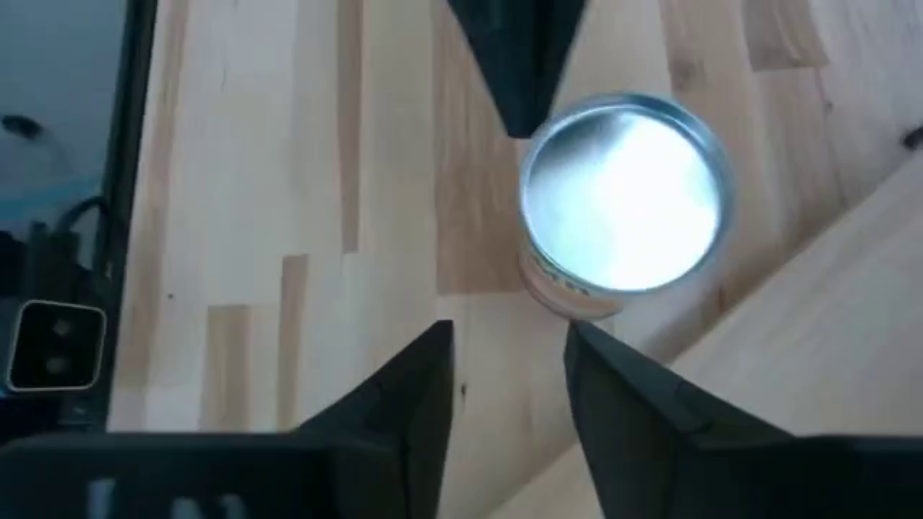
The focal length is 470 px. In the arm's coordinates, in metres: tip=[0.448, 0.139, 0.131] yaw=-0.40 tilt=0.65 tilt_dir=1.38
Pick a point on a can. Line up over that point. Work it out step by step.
Can: at (622, 195)
Spot straight below the gripper: (525, 370)
Offset right in the image: about 0.034 m
Offset up in the image: about 0.049 m
Image right, in the arm's axes = (cos(yaw), sin(yaw)) = (cos(-0.40), sin(-0.40)) = (0.921, -0.389)
Image up, in the arm's axes = (-sin(yaw), cos(yaw)) = (0.389, 0.921)
Move = offset right * image right + offset up * image up = 0.034 * (0.921, -0.389) + 0.049 * (0.389, 0.921) = (0.050, 0.032) m
Goal = tip + move = (0.448, 0.139) + (0.050, 0.032) = (0.498, 0.171) m
Length of the move = sqrt(0.050^2 + 0.032^2) = 0.059 m
Lined up before moving (within 0.02 m)? 0.059 >= 0.02, so no
